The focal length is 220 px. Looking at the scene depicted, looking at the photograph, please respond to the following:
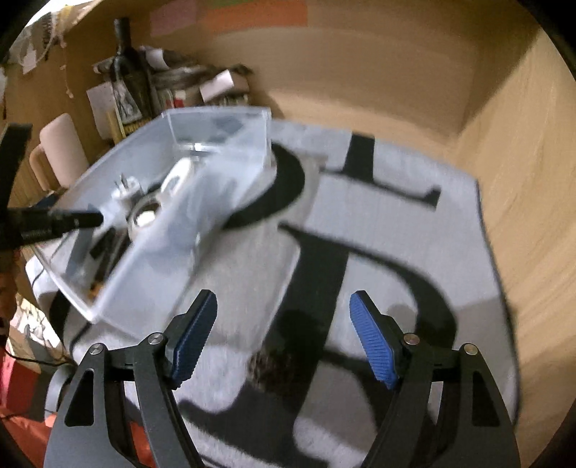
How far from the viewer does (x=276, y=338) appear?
0.144 metres

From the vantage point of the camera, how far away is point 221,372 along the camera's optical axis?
0.414 ft

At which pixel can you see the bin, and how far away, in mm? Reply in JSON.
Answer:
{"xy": [216, 119], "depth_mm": 248}

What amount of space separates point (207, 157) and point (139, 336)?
25.2 cm

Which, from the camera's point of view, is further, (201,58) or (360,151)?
(201,58)

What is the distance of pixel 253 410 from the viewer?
0.109 metres

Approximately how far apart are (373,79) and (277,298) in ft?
1.299

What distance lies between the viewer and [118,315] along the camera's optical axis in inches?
3.67

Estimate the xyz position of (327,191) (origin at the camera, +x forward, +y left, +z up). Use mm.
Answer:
(247, -52, 55)

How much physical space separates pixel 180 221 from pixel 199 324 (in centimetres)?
8.0

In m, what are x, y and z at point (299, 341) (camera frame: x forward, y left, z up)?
(0.142, -0.012, -0.070)

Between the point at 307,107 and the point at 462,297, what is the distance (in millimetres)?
410

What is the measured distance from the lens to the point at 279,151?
0.993ft

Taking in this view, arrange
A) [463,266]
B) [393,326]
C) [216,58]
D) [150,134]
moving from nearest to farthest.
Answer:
[393,326] → [463,266] → [150,134] → [216,58]

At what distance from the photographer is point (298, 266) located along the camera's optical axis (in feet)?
0.600

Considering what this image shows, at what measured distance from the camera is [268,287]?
17.1 cm

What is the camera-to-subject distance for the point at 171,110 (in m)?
0.251

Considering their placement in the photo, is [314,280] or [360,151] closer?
[314,280]
